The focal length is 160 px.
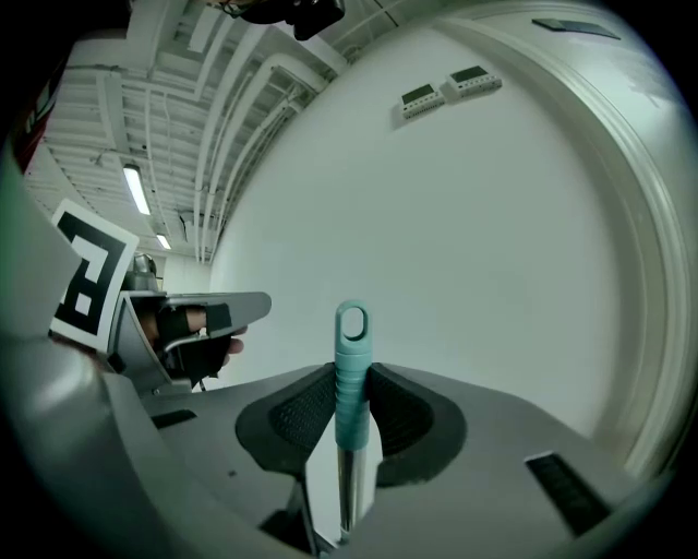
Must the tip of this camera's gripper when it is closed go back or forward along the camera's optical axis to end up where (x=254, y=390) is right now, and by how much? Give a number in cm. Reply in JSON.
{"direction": "back", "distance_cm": 4.6}

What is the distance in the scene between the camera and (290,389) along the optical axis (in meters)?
0.07

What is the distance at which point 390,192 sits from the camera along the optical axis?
24.6 centimetres

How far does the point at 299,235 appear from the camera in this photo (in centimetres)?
41.8

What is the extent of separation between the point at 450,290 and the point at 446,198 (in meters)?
0.12

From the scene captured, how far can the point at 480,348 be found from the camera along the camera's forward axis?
0.473 feet

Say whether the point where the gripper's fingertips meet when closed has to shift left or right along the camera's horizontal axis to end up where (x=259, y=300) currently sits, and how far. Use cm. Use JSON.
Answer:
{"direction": "left", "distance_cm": 7.7}

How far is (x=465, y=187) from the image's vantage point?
6.74 inches

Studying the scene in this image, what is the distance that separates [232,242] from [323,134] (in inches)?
47.81

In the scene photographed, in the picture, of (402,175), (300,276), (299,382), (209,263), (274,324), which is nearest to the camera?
(299,382)

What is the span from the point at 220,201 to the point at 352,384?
2.67 meters

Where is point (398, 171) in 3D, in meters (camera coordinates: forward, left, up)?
(0.241, -0.079, 0.180)

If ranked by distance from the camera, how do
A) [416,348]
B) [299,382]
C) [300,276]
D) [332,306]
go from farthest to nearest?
[300,276] > [332,306] > [416,348] > [299,382]

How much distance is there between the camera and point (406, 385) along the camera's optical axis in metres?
0.07

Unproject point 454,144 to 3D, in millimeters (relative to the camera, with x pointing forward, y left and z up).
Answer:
(181, -153, 202)

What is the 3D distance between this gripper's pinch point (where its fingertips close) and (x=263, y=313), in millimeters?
86

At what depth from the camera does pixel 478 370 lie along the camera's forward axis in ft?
0.46

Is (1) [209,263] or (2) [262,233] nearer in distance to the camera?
(2) [262,233]

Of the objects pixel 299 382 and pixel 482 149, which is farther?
pixel 482 149

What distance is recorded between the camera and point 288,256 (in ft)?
1.45

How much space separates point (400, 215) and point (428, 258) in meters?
0.08

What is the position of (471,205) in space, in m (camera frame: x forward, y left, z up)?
(0.166, -0.147, 0.091)

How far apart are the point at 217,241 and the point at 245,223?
2560 millimetres

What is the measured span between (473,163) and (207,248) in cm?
450.7

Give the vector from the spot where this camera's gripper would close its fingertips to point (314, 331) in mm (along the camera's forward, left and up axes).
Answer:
(219, 68, -53)

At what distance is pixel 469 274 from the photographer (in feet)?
0.53

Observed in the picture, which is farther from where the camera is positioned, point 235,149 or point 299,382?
point 235,149
